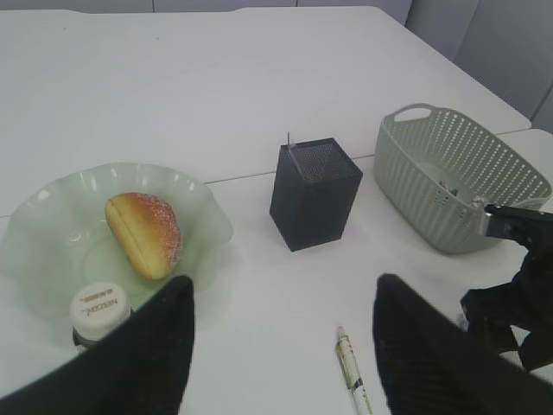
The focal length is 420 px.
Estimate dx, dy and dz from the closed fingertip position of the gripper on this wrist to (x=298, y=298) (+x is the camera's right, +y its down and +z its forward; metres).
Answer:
(0.021, 0.085, 0.346)

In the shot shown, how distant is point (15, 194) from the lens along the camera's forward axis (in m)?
0.52

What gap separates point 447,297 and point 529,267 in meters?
0.15

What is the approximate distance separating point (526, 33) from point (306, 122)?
27.11 inches

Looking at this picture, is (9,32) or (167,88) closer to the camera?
(167,88)

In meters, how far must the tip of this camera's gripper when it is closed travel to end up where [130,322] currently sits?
0.04

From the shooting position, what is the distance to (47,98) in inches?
26.77

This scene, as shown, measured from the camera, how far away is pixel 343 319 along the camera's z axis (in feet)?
1.49

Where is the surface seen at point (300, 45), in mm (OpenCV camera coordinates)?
(51, -331, 961)

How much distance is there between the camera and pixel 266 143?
669 millimetres

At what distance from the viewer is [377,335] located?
0.378ft

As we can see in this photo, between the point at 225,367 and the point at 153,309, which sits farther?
the point at 225,367

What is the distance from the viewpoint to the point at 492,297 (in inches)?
15.59

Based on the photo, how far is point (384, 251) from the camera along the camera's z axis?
1.756ft

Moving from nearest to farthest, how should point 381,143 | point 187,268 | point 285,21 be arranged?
1. point 187,268
2. point 381,143
3. point 285,21

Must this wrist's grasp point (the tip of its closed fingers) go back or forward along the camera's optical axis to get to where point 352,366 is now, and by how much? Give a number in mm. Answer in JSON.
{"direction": "forward", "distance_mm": 290}

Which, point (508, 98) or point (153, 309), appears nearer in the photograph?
point (153, 309)

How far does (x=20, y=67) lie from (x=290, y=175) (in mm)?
562

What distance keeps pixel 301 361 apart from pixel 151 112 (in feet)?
1.52

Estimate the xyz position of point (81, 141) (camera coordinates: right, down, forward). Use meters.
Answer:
(-0.280, -0.073, 0.613)

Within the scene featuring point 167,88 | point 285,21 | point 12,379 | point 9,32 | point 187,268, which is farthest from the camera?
point 285,21

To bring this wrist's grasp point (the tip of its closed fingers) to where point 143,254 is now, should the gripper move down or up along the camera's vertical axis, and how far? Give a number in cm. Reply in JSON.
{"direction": "down", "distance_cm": 3.0}

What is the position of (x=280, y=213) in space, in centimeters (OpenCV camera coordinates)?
(0.4, 2.6, 52.1)

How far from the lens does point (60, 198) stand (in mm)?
468

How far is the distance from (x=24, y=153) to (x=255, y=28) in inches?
23.68

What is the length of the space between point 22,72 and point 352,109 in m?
0.57

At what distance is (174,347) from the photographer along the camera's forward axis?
10.0 centimetres
